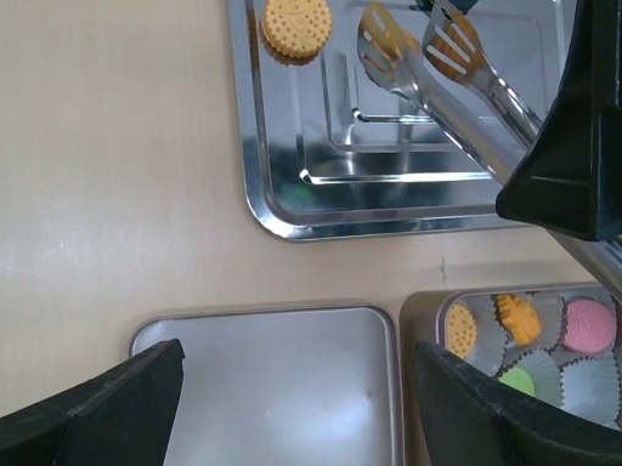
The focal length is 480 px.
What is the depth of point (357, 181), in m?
0.346
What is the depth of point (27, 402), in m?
0.284
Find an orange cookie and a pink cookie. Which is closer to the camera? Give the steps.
Orange cookie: pixel (294, 24), depth ≈ 31.8 cm
Pink cookie: pixel (592, 324), depth ≈ 37.9 cm
Compare the depths: 31.8 < 37.9
Answer: orange cookie
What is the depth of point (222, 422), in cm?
31.9
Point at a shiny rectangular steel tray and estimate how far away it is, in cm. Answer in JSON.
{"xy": [343, 158], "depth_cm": 34.3}
